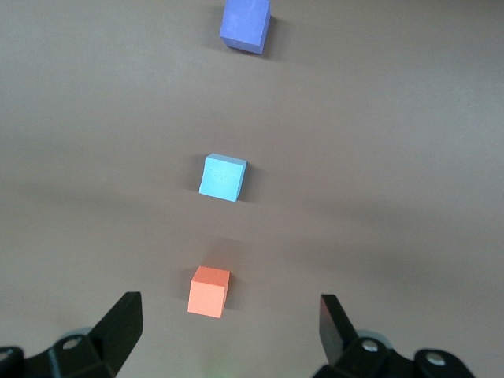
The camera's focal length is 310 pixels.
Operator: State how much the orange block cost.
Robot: Can't tell from the photo.
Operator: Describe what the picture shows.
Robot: Three colored blocks, one dark blue, one light blue and one orange, sit in a rough column on a plain grey surface, with two black gripper fingers at the bottom edge.
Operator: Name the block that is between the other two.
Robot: The light blue block.
Operator: For the TCP to reach the blue block @ x=222, y=177, what translation is needed in the TCP frame? No need to be exact. Answer in a sentence.
Robot: The move is 36 millimetres left, 42 millimetres up and 327 millimetres forward.
